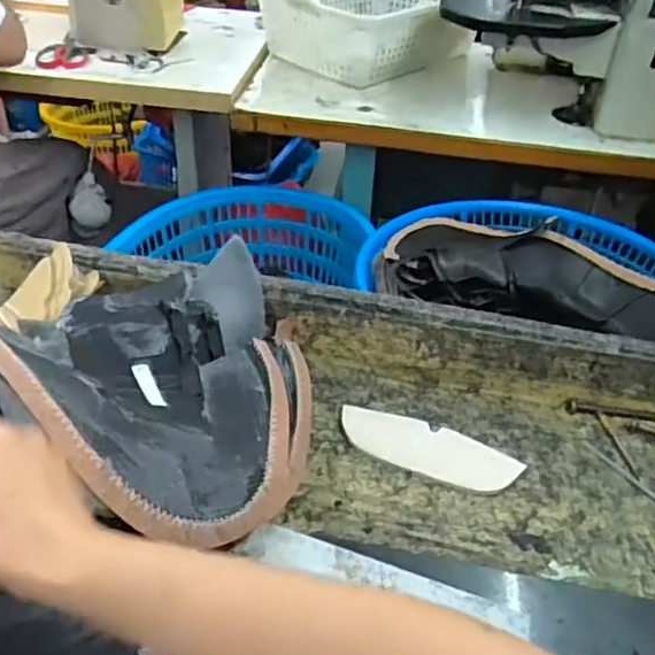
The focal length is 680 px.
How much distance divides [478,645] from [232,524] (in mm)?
230

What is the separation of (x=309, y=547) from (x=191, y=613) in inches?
7.69

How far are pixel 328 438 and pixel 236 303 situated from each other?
0.156 meters

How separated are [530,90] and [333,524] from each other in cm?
110.8

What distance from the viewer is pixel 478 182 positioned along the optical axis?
1.583 metres

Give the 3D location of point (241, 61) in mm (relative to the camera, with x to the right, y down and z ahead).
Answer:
(-177, -548, 1362)

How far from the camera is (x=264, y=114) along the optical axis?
1218 mm

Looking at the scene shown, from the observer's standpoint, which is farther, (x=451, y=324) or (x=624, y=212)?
(x=624, y=212)

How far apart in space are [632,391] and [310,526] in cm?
33.0

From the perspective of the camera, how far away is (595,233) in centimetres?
113.7

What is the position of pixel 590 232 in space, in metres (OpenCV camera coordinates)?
(0.442, -0.161, 1.144)

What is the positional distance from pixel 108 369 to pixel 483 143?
901 millimetres

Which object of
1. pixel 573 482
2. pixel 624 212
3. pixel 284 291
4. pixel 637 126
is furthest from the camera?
pixel 624 212

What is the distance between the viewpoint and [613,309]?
32.15 inches

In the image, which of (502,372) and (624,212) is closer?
(502,372)

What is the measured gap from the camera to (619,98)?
118.0 centimetres

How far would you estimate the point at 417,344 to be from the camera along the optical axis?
0.659 m

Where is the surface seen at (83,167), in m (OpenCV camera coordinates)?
(-0.518, -0.340, 1.403)

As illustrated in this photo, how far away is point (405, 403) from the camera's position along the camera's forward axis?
0.658 metres

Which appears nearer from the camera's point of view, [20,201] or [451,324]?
[451,324]

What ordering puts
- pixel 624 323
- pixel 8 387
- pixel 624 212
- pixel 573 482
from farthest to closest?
pixel 624 212 > pixel 624 323 > pixel 573 482 > pixel 8 387

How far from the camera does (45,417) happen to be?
1.350 ft

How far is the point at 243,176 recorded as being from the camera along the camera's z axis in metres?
1.833
